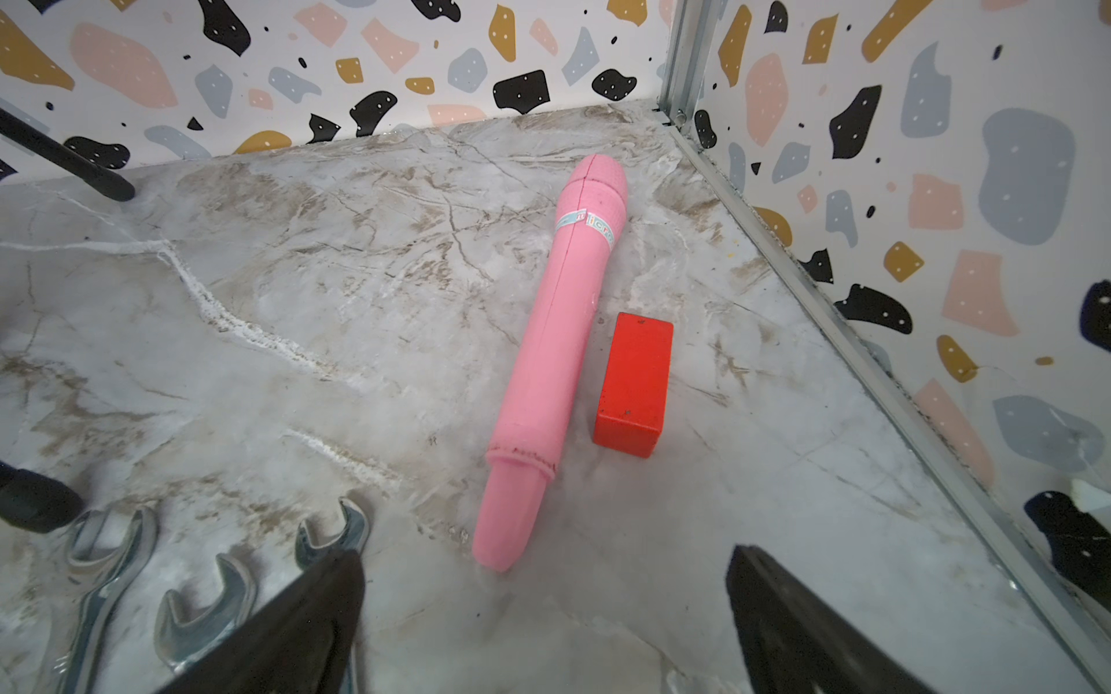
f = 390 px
Do you know how wide the pink microphone is? about 30 mm
Which has the bigger maximum extent, the pink microphone or the red block? the pink microphone
Hey, how wide's the red block? about 28 mm
the depth at the pink microphone? about 163 mm
What is the distance between the pink microphone located at column 530, row 429 and the red block located at column 634, row 388, measured point to point? about 50 mm
